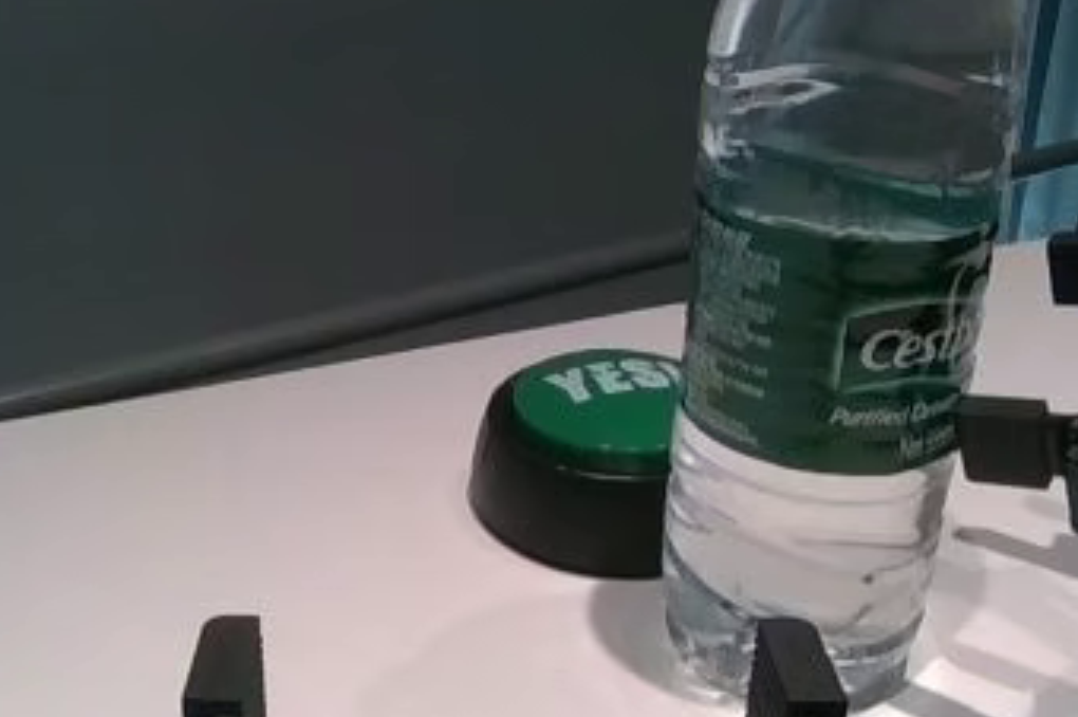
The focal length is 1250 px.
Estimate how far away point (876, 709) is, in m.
0.296
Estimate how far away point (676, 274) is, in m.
0.909
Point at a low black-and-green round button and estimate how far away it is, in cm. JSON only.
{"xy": [569, 474], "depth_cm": 33.7}
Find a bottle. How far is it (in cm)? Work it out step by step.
Location: (867, 46)
Edges: (700, 145), (1002, 181)
Apparent span = √((1002 − 700)² + (181 − 145)²) = 304 px
Physical span ≈ 5.6 cm
Distance from the camera = focal length × physical span / apparent span = 1250 × 5.6 / 304 = 23.0 cm
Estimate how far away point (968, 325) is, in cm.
24.1
